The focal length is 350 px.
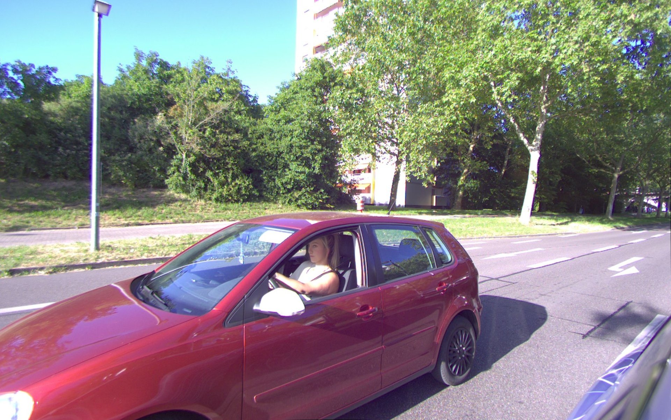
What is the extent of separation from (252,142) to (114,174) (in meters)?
7.82

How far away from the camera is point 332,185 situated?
2402cm

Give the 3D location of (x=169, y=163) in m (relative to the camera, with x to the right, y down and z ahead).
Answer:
(-9.01, -2.28, 19.38)

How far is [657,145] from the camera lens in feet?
112

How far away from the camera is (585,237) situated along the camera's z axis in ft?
56.9

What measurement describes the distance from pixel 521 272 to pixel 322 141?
1752 centimetres

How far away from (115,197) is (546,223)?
26110 mm

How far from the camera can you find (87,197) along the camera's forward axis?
54.5ft

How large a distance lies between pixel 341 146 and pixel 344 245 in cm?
2051

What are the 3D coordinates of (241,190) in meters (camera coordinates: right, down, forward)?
(-5.27, -0.86, 20.45)

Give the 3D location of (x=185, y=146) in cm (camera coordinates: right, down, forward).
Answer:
(-802, -316, 1915)

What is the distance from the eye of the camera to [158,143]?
2015 centimetres

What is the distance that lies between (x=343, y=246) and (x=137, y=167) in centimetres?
1837

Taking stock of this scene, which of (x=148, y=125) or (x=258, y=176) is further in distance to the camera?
(x=258, y=176)

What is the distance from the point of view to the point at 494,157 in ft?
132

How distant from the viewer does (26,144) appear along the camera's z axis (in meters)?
16.8

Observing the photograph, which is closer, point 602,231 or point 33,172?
point 33,172

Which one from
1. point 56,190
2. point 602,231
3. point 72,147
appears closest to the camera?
point 56,190

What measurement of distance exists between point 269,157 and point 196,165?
4400 mm

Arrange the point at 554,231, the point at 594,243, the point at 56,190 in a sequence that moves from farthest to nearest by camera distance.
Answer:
the point at 554,231, the point at 56,190, the point at 594,243

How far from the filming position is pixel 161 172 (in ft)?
63.8

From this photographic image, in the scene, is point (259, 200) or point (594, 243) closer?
point (594, 243)

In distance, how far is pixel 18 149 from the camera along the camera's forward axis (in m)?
17.1
